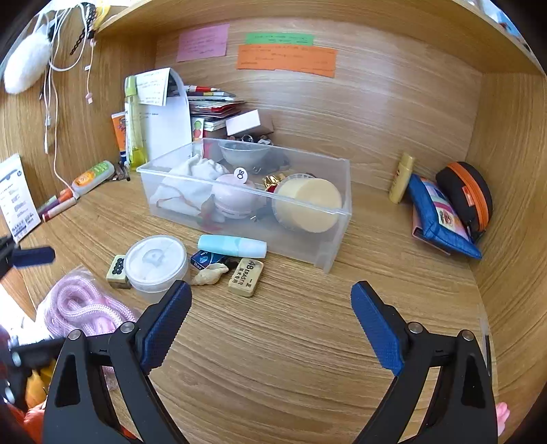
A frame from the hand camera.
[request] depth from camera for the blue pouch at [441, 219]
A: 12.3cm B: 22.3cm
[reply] B: 22.3cm
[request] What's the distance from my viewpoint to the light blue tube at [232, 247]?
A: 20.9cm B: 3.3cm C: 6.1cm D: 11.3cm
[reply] A: 20.9cm
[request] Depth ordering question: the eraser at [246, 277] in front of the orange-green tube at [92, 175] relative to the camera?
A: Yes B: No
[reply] A: Yes
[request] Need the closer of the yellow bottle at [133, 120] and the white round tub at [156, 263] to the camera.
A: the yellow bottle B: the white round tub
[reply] B: the white round tub
